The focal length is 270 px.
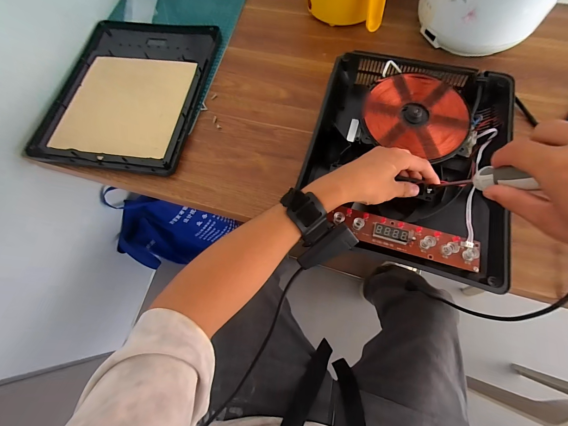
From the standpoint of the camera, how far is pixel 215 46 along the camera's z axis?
55.0 cm

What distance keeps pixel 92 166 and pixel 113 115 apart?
9.4cm

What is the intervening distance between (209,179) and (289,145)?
0.482ft

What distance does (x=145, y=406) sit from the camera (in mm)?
198

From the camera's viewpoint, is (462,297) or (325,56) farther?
(462,297)

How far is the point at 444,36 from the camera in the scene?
0.486 m

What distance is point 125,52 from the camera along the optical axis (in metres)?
0.552

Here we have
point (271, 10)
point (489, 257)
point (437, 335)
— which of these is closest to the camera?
point (489, 257)

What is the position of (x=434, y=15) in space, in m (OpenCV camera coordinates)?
(0.268, -0.350, 0.475)

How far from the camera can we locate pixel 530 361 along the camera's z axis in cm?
88.1

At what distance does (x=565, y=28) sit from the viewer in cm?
57.5

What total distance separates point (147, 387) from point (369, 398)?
0.418 metres

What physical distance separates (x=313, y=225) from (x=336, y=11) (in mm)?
481

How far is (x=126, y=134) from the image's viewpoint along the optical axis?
0.458m

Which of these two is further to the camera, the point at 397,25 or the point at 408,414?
the point at 397,25

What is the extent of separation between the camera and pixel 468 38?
1.521 feet

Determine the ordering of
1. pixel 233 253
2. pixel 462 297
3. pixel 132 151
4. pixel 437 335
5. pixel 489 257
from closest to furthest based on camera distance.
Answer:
pixel 233 253
pixel 489 257
pixel 132 151
pixel 437 335
pixel 462 297

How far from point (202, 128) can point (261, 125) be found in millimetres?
105

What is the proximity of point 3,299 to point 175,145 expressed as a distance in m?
0.517

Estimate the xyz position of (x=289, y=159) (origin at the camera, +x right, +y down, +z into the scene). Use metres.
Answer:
(0.009, -0.088, 0.445)

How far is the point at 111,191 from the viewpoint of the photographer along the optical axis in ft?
2.465

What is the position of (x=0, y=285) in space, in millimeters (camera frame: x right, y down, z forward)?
(-575, 147, 541)

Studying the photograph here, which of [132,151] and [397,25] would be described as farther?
[397,25]
